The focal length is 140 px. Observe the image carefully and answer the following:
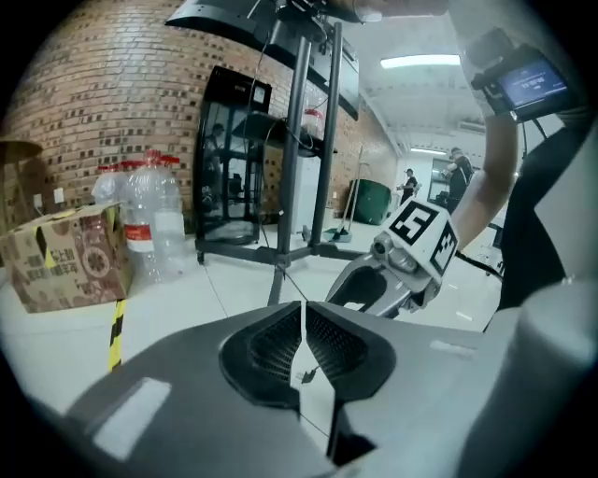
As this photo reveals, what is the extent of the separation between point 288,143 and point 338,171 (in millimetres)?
1632

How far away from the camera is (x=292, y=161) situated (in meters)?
0.454

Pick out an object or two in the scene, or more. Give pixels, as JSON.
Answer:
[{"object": "cardboard box", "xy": [65, 266]}]

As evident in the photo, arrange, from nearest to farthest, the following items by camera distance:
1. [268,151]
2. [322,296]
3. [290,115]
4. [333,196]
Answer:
[290,115]
[322,296]
[268,151]
[333,196]

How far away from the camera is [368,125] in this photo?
2090 millimetres

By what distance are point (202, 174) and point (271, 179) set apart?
2.208ft

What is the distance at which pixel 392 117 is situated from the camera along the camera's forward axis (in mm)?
2276

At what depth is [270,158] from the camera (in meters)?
1.111

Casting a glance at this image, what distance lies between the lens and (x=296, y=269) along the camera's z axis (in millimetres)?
715

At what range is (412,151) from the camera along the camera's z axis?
341.1 centimetres

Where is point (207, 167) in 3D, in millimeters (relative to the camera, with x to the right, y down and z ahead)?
(-442, -330, 583)

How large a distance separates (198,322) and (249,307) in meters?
0.165

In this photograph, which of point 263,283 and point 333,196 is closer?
point 263,283

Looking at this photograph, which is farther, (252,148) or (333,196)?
(333,196)

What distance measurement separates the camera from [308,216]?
50.88 inches

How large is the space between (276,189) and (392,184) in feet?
14.273

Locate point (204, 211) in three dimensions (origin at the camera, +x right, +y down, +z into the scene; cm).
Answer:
(-47.9, -12.0, 63.6)

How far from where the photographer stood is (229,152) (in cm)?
62.6
